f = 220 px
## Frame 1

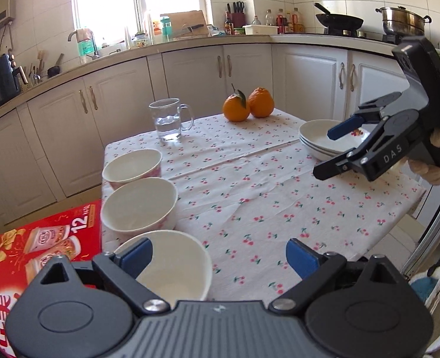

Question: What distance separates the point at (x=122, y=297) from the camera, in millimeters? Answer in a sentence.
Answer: Its depth is about 63 mm.

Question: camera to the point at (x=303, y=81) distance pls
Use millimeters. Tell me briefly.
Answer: Approximately 1186 mm.

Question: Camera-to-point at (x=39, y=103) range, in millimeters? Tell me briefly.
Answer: Roughly 852 mm from the viewpoint.

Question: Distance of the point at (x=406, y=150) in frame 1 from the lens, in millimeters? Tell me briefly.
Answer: Estimated at 139 mm.

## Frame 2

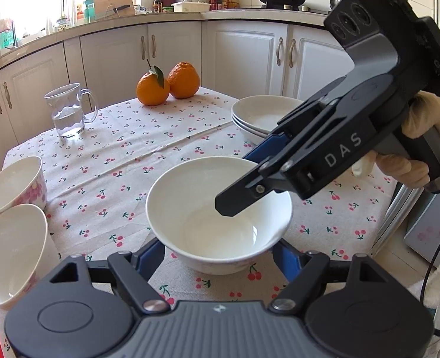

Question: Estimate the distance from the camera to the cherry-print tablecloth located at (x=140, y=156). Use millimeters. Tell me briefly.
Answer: Maybe 303 mm.

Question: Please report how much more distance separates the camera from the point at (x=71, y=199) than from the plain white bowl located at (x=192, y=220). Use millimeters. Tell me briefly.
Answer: Approximately 45 mm.

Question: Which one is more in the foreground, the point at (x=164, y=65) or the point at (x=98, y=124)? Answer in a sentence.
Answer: The point at (x=98, y=124) is closest.

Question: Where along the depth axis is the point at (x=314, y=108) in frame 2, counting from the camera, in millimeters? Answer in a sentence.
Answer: The camera is 160 mm from the point at (x=314, y=108) in frame 2.

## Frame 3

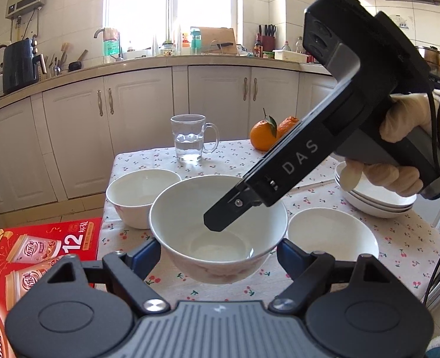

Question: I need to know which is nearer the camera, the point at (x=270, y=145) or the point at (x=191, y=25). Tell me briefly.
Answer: the point at (x=270, y=145)

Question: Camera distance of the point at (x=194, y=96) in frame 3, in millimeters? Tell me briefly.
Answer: Approximately 1165 mm.

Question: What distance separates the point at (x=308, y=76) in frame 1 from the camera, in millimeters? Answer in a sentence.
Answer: Its depth is about 1127 mm.

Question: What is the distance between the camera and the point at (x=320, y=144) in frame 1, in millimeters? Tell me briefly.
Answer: 470 mm from the camera.

